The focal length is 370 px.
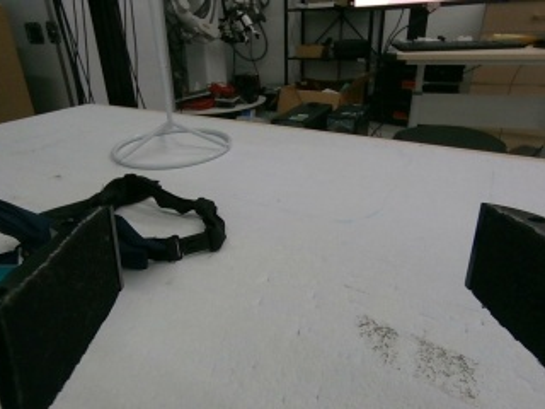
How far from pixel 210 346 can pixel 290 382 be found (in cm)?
4.0

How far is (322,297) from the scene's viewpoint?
19.6 cm

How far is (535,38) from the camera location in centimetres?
138.6

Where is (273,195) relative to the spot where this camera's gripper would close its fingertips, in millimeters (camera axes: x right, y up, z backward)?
(-3, 14, -196)

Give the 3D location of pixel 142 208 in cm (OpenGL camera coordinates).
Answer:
(-10.5, -0.3, -29.2)

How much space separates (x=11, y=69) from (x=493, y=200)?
7.064 feet

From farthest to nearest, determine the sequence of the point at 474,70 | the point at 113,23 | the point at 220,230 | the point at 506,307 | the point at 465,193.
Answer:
the point at 474,70, the point at 113,23, the point at 465,193, the point at 220,230, the point at 506,307

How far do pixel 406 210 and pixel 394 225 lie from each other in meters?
0.027

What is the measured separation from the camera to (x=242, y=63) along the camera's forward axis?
12.025 ft

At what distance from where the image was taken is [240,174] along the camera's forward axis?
35.1cm

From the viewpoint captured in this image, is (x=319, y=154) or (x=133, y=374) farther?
(x=319, y=154)

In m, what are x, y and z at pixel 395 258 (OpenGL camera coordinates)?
(0.074, -0.032, -0.226)

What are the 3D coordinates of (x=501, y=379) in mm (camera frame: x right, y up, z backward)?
(89, -68, -149)

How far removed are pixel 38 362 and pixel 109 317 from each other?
5.31 inches

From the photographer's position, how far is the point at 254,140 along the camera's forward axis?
44.5cm

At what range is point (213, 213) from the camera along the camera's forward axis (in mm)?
267

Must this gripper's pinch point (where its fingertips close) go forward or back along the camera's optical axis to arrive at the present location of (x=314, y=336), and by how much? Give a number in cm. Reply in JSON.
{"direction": "forward", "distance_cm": 5.9}

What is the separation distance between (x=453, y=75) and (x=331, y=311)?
229.7 centimetres

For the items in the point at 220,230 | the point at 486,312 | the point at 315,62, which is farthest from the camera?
the point at 315,62

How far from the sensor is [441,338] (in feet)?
0.556

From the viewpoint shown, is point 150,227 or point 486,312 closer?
point 486,312

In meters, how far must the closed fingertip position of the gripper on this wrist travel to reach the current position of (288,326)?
0.083

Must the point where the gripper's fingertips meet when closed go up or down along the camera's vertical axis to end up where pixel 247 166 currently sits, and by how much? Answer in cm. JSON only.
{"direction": "up", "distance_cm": 4.5}

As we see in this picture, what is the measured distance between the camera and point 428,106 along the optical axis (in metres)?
1.737

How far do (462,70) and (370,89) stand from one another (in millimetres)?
895

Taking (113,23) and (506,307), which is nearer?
(506,307)

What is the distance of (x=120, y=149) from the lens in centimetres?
42.5
